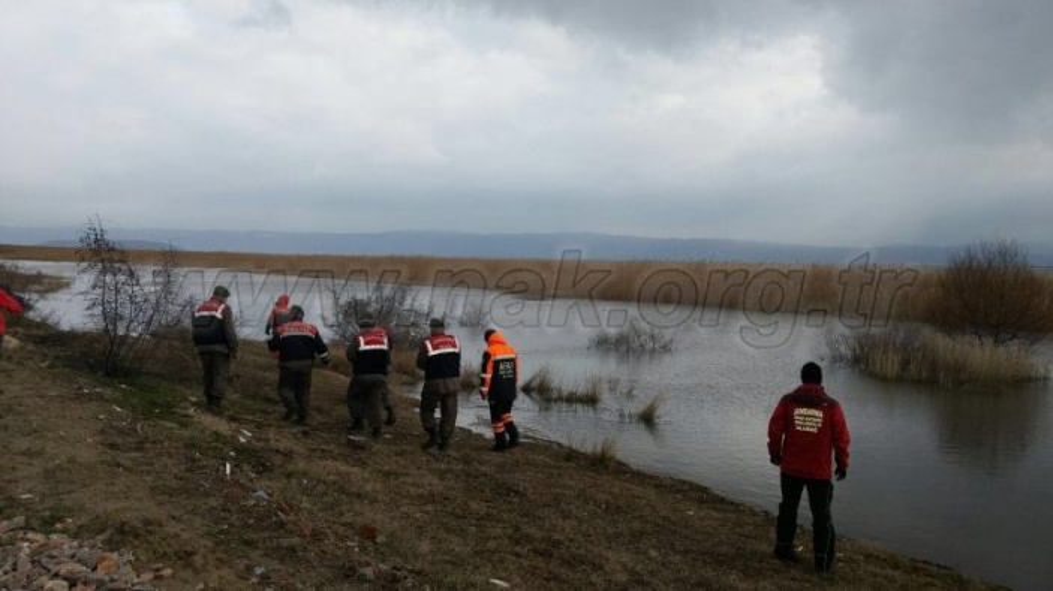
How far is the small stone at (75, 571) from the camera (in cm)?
480.9
